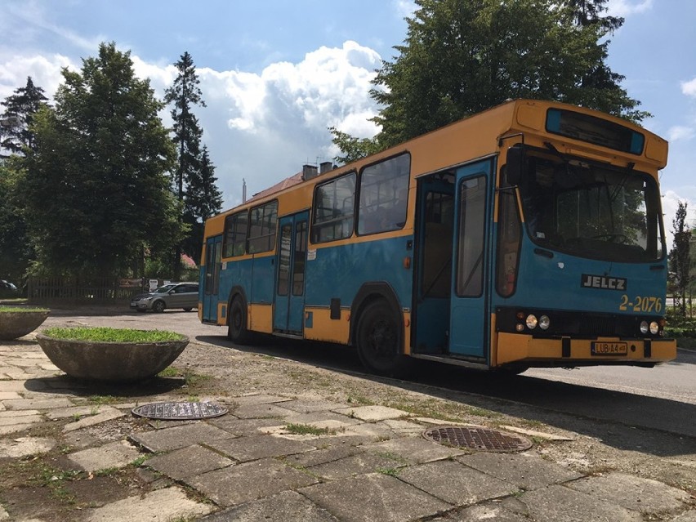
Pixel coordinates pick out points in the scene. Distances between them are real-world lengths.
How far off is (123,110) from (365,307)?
2868cm

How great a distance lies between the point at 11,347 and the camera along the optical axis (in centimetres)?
1025

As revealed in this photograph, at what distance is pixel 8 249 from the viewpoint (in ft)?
139

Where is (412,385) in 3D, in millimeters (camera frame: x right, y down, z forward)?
(875, 1685, 7586)

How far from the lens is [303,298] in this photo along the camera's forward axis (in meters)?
10.6

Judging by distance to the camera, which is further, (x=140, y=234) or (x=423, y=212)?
(x=140, y=234)

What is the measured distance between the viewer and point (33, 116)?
3109 cm

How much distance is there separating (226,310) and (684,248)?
665 inches

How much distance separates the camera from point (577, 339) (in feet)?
20.1

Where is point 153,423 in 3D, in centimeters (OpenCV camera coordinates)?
(-162, 136, 470)

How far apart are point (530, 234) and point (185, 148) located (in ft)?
143

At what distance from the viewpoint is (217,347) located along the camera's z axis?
1182 cm

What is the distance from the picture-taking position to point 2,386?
641 centimetres

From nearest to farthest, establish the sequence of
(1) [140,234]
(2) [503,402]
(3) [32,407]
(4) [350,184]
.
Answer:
(3) [32,407] → (2) [503,402] → (4) [350,184] → (1) [140,234]

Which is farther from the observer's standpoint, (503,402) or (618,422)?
(503,402)

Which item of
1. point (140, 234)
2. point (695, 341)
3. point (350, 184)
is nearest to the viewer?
point (350, 184)

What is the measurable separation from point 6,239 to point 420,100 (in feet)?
118

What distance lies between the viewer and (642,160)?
278 inches

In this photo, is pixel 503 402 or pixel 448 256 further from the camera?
pixel 448 256

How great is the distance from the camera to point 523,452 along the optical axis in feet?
13.6

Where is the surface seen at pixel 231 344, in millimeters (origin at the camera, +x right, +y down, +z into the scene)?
(-2826, 2023, 13664)

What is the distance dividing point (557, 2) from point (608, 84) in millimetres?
5982

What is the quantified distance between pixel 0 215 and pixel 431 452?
45583 millimetres
